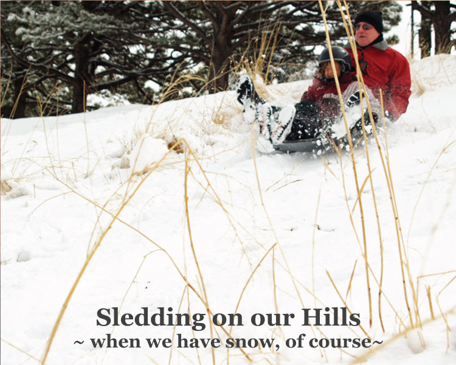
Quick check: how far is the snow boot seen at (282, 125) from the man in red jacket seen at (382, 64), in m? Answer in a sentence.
The 3D distance between the snow boot seen at (282, 125) and the man in red jacket seen at (382, 64) comes to 1.10 m.
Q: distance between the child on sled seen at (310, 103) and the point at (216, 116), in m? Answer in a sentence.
A string stretched from the child on sled seen at (310, 103) to the point at (216, 116) would measure 0.95 m.
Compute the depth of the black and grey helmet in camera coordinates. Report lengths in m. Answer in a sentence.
The depth of the black and grey helmet is 3.48 m.
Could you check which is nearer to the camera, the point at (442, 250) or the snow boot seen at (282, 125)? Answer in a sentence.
Of the point at (442, 250) and the snow boot seen at (282, 125), the lower depth value goes to the point at (442, 250).
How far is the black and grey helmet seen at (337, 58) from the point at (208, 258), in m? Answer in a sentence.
Measured in 3D, the distance from the black and grey helmet seen at (337, 58) to the point at (208, 258) is 2.07 m.
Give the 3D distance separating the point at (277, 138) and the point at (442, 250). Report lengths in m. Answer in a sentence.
Taking depth into account, the point at (277, 138) and the point at (442, 250) are 1.58 m apart.
